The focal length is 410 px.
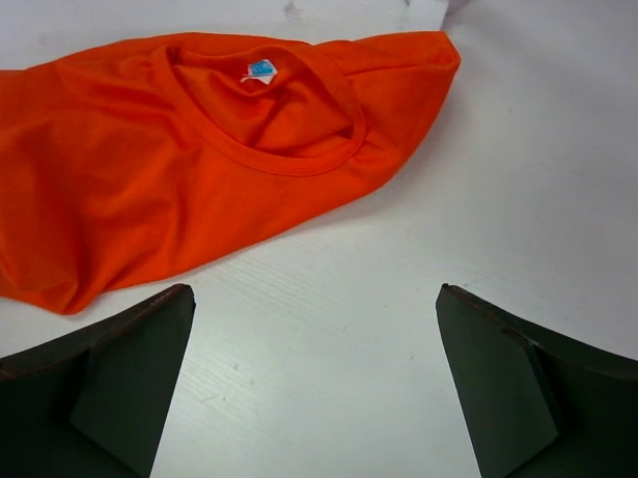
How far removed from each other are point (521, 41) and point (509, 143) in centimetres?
8.4

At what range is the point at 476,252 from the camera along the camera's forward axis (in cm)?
31.5

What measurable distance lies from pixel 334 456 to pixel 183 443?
123 mm

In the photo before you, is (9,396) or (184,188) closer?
(9,396)

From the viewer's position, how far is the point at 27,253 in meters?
0.295

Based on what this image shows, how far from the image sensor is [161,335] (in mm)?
120

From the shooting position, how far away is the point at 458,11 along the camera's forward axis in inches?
13.09

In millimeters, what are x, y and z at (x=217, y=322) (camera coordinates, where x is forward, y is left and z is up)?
(333, 83, -69)

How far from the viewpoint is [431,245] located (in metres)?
0.319

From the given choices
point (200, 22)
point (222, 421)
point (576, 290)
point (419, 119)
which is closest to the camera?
point (419, 119)

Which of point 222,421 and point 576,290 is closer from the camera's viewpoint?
point 576,290

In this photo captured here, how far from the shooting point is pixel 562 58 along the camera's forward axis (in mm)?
320

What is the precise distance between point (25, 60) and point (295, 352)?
36.9cm

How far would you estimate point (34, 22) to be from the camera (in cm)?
38.0

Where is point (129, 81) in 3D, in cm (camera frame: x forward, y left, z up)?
(32.1, 15.2, 12.6)

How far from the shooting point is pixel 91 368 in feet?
0.269

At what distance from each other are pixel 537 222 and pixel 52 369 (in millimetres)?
323

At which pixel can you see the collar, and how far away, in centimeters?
(296,161), 31.1 centimeters
